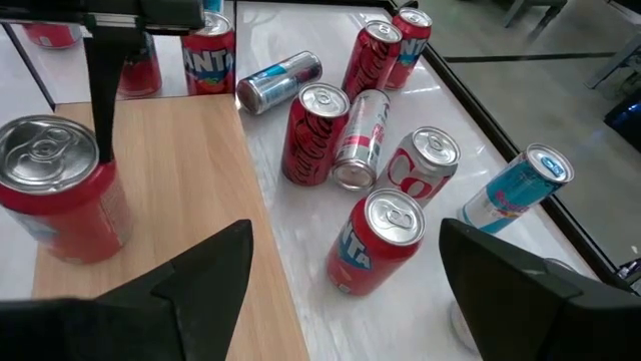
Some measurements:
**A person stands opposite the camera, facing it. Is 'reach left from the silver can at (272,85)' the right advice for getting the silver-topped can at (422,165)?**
yes

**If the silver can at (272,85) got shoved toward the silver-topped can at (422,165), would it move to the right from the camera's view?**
yes

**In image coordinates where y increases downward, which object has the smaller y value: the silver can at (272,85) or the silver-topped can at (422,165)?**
the silver can

